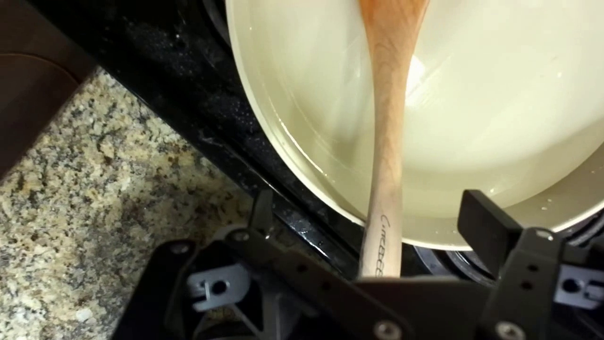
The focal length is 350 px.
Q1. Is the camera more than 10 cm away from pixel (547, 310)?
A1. no

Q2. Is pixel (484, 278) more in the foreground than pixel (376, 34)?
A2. no

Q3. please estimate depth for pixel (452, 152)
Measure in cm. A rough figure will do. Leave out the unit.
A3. 25

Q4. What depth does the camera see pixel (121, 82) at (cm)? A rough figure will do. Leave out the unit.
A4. 23

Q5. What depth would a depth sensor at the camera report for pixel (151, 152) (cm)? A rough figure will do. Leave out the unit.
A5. 30

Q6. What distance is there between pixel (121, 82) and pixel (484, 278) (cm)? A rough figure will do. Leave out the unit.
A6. 31

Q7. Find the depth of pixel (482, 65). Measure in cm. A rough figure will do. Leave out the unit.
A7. 24

